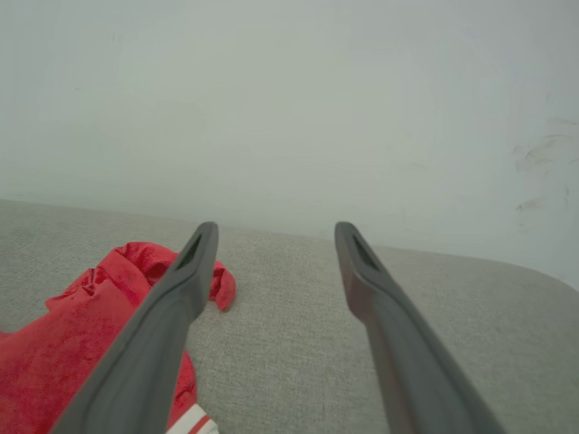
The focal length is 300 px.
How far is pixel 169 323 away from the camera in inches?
2.78

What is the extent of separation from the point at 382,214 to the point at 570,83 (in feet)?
1.12

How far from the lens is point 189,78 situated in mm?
505

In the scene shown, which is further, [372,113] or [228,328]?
[372,113]

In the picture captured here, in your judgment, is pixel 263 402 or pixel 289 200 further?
pixel 289 200

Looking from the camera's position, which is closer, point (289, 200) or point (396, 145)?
point (396, 145)

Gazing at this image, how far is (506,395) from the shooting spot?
0.715ft

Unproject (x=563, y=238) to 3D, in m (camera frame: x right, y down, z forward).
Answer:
(0.499, 0.039, 0.544)

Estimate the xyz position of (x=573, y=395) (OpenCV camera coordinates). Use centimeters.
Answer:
(21.8, 13.7, 22.3)

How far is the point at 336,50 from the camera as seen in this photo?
0.46 meters

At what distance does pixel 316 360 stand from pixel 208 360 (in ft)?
0.27

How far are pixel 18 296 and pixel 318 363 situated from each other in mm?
272

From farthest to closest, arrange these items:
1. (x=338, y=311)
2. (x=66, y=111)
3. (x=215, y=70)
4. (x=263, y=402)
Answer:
(x=66, y=111) → (x=215, y=70) → (x=338, y=311) → (x=263, y=402)

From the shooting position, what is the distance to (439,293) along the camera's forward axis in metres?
0.32

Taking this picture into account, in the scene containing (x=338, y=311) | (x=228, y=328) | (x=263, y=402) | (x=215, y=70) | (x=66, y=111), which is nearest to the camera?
(x=263, y=402)

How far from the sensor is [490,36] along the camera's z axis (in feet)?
1.41

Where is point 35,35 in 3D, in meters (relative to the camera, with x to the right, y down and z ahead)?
(-0.481, -0.346, 0.502)

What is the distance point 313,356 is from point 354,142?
15.29 inches

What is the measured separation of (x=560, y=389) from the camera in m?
0.23

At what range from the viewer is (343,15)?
0.44 meters

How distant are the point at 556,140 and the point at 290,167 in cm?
43.5

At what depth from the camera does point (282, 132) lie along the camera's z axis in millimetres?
526

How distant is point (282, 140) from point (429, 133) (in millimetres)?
248
